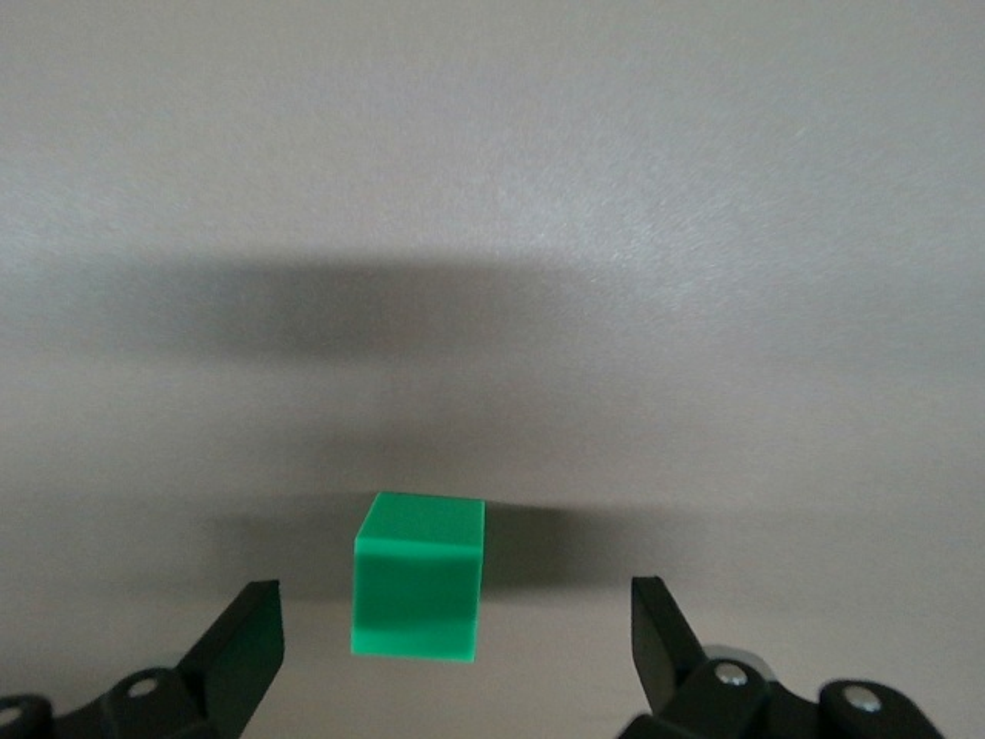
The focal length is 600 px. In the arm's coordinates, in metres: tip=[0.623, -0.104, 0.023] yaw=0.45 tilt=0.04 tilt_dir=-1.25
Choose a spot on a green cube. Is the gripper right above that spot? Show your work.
Green cube: pixel (419, 576)
Where the gripper would land: (457, 588)
Error right in the image ≈ -0.009 m
Error up in the image ≈ 0.006 m
Image right, in the arm's axes = (cos(yaw), sin(yaw)) = (cos(0.45), sin(0.45)) = (0.900, 0.435)
Image up, in the arm's axes = (-sin(yaw), cos(yaw)) = (-0.435, 0.900)
Move = error right * image right + error up * image up = -0.009 * (0.900, 0.435) + 0.006 * (-0.435, 0.900) = (-0.011, 0.001) m
New position = tip + move = (0.623, -0.104) + (-0.011, 0.001) = (0.612, -0.103) m
Distance to move = sqrt((-0.011)^2 + 0.001^2) = 0.011 m
Lined up (within 0.02 m)? 0.011 < 0.02, so yes
